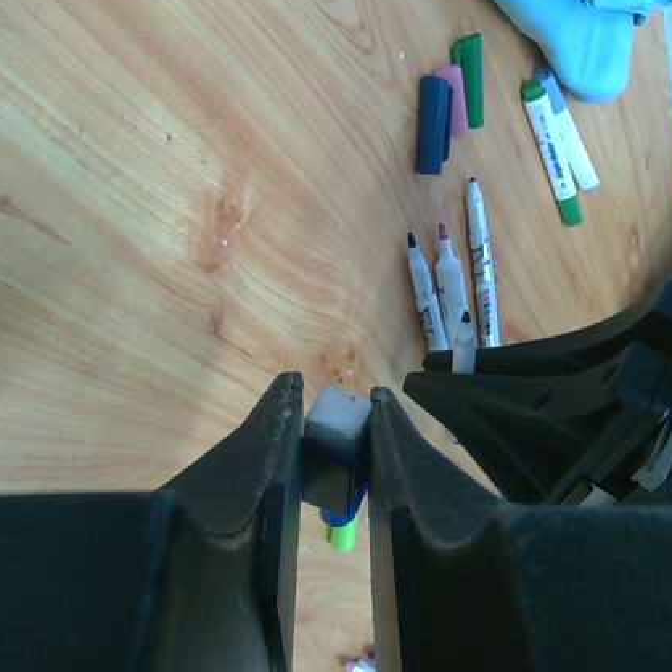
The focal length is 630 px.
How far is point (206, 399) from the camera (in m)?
0.21
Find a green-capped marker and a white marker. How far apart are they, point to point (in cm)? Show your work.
Green-capped marker: pixel (467, 50), depth: about 28.5 cm
White marker: pixel (484, 262), depth: about 33.4 cm
Gap across the image: about 9.4 cm
Depth gap = 33.4 - 28.5 = 4.9 cm
Straight-line distance = sqrt(gap across the image^2 + depth gap^2) = sqrt(9.4^2 + 4.9^2) = 10.6 cm
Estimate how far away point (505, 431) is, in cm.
25.3
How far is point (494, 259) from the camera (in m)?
0.36
